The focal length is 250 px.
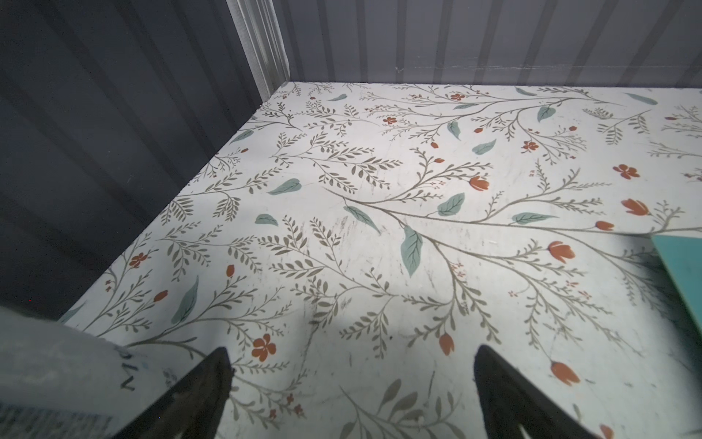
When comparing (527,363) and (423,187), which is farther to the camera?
(423,187)

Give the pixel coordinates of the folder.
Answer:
(680, 273)

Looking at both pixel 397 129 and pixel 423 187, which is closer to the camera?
pixel 423 187

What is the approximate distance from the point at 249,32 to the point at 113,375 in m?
0.415

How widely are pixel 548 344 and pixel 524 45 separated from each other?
345 mm

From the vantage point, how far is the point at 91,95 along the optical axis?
0.212m

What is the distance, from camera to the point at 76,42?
7.83 inches

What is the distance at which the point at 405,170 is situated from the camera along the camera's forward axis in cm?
23.3

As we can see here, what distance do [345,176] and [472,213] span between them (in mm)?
115

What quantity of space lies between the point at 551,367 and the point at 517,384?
8.1cm

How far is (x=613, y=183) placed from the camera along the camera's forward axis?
0.645 feet

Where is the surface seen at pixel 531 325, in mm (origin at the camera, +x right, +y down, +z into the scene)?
(103, 56, 140)

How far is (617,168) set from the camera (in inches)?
8.09

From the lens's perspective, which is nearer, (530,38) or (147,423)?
(147,423)

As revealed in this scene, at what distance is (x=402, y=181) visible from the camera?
22.5cm

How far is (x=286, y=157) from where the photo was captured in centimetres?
26.7

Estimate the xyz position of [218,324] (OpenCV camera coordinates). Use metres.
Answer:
(-0.087, 0.064, 0.162)

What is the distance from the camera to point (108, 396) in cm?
9.4
